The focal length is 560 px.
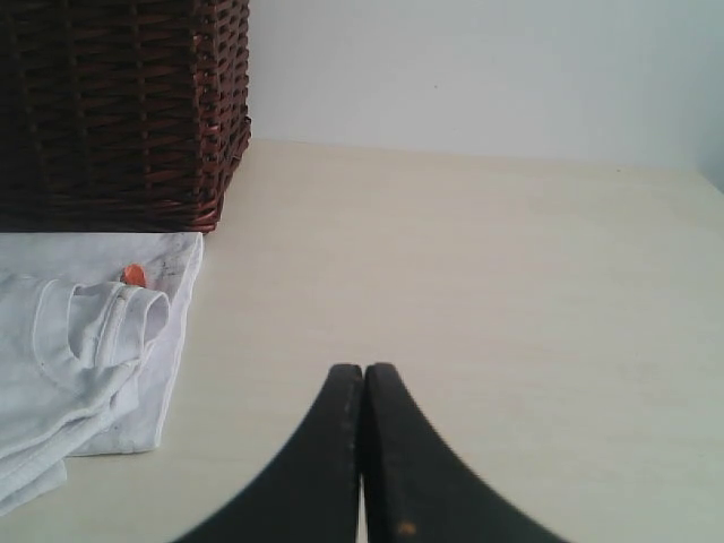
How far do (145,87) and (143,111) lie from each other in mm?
19

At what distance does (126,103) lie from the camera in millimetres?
404

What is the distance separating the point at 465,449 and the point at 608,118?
47.6 cm

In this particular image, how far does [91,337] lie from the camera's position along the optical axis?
33.6 cm

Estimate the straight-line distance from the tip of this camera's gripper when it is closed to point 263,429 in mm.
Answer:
220

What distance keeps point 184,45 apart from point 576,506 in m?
0.373

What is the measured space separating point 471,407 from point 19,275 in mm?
332

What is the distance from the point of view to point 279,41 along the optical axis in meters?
0.602

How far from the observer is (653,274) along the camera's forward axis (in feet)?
1.602

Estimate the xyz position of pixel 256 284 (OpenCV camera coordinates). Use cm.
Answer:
(-8.0, 2.7, 43.0)

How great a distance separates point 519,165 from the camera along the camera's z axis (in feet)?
2.151

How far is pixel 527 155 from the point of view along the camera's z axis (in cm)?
67.3

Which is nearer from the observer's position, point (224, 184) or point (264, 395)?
point (264, 395)

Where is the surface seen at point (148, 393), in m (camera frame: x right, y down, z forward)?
(-0.125, 0.085, 0.334)

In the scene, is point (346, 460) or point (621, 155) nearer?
point (346, 460)

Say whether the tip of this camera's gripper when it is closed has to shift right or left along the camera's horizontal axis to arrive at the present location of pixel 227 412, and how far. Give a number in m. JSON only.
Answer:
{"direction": "left", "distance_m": 0.079}

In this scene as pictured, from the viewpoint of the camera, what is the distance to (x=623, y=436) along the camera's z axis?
34.0 centimetres

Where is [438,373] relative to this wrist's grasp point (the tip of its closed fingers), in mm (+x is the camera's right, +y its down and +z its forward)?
(50, 48, 249)

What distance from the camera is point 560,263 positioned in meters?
0.491

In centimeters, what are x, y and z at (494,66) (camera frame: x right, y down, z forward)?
(14.8, -20.1, 61.3)

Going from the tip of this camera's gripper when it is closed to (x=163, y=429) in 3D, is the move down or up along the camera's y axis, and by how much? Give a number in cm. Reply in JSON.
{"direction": "down", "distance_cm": 6.7}

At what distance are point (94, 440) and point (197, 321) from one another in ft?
0.343

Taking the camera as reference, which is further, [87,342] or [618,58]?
[618,58]

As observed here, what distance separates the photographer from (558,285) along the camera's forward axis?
46.3 cm

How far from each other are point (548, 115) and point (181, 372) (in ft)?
1.632

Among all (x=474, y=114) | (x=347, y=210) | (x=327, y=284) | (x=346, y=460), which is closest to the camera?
(x=346, y=460)

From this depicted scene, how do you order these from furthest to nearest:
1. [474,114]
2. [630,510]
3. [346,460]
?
[474,114] → [630,510] → [346,460]
